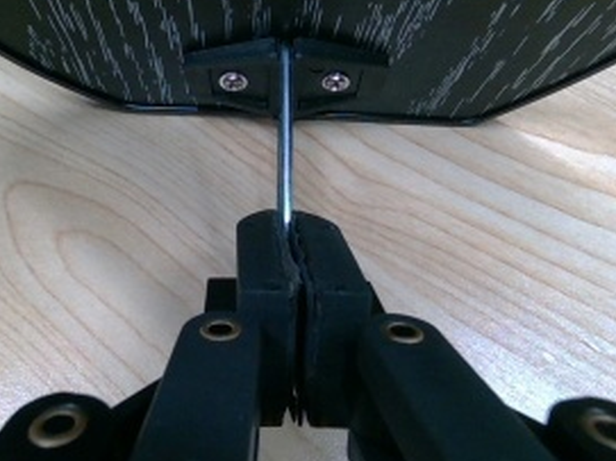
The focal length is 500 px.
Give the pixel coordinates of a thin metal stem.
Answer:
[285,137]

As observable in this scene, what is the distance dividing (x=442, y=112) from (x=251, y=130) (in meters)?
0.052

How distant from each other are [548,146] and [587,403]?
0.097m

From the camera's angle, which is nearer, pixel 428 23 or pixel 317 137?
pixel 428 23

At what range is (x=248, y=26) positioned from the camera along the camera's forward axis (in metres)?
0.088

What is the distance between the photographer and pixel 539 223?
131 millimetres

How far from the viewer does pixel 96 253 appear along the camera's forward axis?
0.112m

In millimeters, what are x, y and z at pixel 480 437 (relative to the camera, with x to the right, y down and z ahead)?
(18, 22, 55)

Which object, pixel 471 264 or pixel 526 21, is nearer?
pixel 526 21

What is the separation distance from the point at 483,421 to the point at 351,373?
0.076 ft

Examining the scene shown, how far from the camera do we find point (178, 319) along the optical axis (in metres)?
0.106

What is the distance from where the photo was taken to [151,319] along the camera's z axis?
0.106 m

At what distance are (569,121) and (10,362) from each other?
0.520 feet

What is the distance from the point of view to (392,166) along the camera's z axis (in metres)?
0.136

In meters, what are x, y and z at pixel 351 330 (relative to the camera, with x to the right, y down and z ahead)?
(0.006, 0.015, 0.076)

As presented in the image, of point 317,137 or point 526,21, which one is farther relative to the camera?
point 317,137

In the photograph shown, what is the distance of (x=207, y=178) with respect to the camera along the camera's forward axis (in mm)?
127

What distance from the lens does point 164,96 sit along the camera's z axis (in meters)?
0.131
